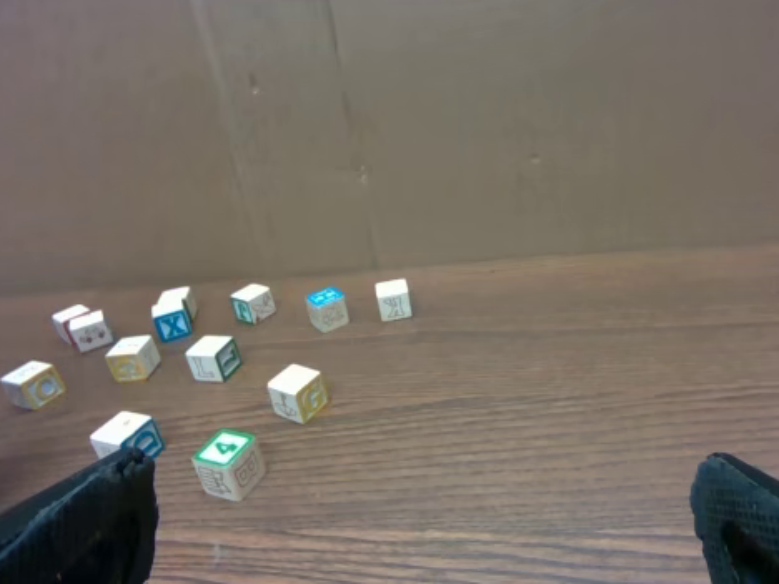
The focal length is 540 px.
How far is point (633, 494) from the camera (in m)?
0.310
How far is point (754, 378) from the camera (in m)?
0.387
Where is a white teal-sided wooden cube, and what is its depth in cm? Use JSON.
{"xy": [129, 431], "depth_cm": 37.5}
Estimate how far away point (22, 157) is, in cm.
65.9
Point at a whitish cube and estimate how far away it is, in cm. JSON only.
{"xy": [32, 383], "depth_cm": 46.4}
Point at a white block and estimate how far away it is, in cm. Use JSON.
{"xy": [298, 391], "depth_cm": 39.5}
